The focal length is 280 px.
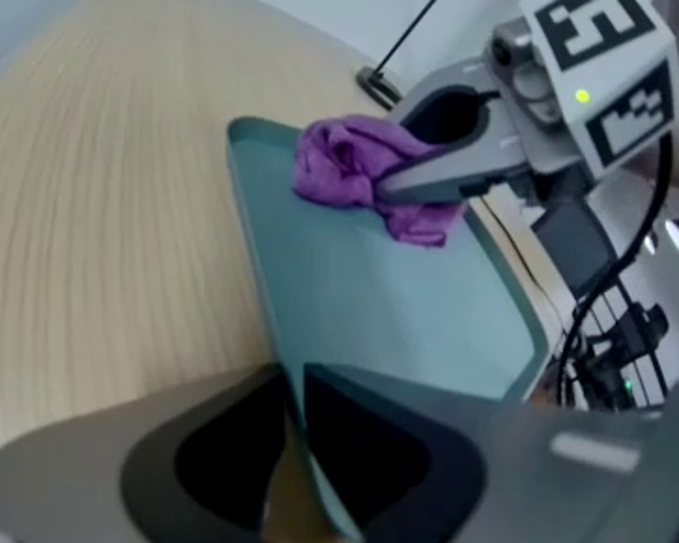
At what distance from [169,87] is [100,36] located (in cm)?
9.9

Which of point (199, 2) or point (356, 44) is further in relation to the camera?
point (356, 44)

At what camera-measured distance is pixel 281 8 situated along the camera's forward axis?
22.97 inches

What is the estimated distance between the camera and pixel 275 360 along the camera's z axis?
0.130 m

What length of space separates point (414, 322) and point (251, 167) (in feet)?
0.487

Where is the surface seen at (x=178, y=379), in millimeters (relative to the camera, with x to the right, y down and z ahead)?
(-57, 42, 91)

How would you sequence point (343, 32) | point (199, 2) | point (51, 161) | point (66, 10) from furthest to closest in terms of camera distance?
point (343, 32) → point (199, 2) → point (66, 10) → point (51, 161)

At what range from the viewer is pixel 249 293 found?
0.426ft

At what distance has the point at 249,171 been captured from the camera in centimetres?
16.9

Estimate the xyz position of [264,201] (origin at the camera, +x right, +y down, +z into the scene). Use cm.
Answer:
(-4.5, -4.3, 16.5)

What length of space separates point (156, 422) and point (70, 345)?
46mm

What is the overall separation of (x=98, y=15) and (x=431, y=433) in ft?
1.289

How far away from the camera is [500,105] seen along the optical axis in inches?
6.07

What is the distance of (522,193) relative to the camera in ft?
0.576

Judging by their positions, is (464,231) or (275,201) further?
(464,231)

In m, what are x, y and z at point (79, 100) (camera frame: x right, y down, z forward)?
(-0.153, -0.102, 0.102)

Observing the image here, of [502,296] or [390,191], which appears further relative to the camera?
[502,296]

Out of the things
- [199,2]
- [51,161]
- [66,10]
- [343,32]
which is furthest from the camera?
[343,32]

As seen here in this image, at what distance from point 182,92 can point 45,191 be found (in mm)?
137

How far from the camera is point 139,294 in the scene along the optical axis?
9.3cm

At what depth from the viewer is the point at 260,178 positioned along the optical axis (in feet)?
0.566

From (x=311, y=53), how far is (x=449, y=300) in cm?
49.1

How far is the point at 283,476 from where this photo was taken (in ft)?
0.381
